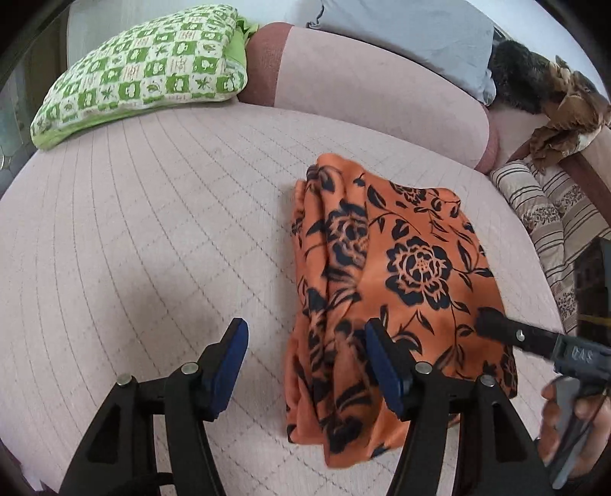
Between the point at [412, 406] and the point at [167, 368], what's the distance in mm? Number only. 160
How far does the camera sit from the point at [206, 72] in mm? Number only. 291
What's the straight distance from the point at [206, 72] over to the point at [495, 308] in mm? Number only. 539
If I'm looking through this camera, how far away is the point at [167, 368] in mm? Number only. 138
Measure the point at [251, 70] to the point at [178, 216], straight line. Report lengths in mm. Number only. 429
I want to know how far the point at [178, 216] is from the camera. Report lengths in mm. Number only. 213
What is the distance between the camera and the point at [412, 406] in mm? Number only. 60
